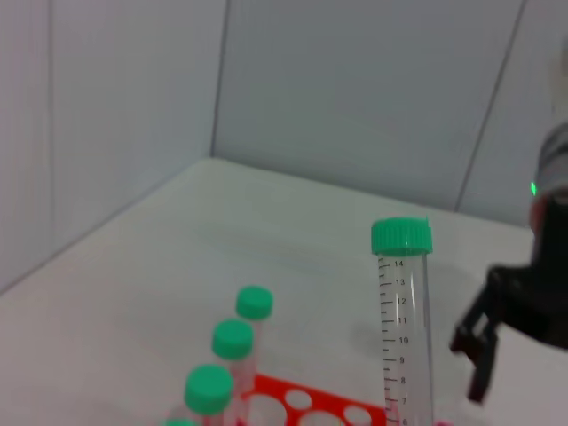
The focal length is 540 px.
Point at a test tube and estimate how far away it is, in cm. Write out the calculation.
Location: (209, 381)
Edge pixels: (185, 395), (231, 395)
Size in pixels = 231 - 185 = 46 px
Physical size ≈ 2.0 cm
Depth = focal length * physical size / size in pixels = 540 * 2.0 / 46 = 23.5 cm
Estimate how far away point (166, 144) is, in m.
0.683
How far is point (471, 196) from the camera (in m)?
0.796
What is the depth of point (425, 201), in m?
0.811
